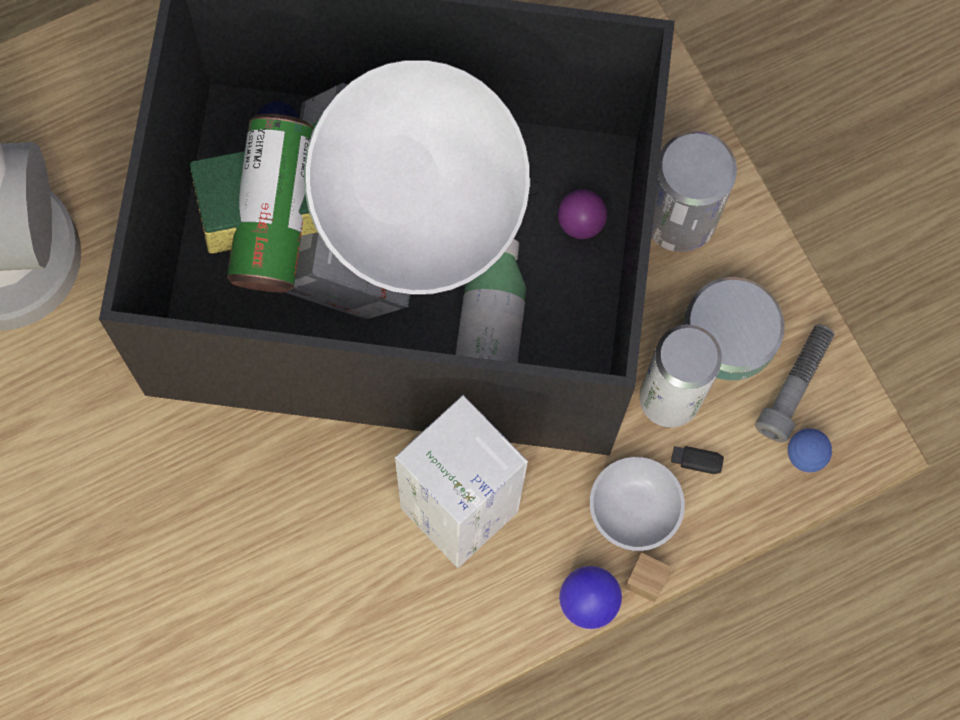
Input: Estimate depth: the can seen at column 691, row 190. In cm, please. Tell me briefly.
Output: About 151cm from the camera.
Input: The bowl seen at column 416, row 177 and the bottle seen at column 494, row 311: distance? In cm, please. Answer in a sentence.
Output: The distance is about 14cm.
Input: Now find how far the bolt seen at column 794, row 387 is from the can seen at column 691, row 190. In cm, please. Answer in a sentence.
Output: My estimate is 20cm.
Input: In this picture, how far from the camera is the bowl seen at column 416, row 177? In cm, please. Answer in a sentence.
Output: I'd estimate 149cm.
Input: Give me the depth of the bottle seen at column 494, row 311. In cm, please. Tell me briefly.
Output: Looks like 155cm.
